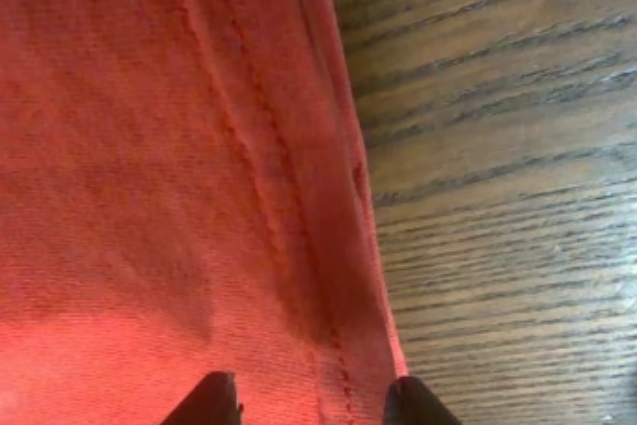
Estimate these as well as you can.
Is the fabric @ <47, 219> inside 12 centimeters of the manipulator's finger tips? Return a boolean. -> True
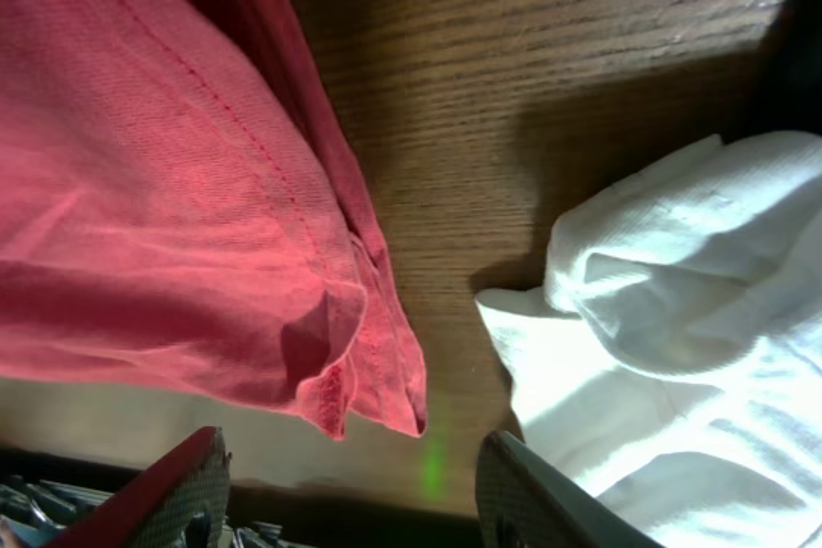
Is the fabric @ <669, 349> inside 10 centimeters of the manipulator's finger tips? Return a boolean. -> True
